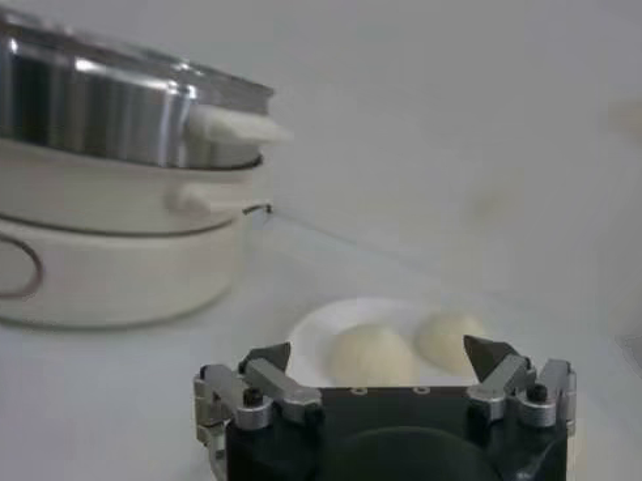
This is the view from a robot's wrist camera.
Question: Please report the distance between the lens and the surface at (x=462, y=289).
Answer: Around 68.5cm

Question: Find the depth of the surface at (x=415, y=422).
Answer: Around 14.0cm

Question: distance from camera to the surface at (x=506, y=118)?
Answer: Around 62.1cm

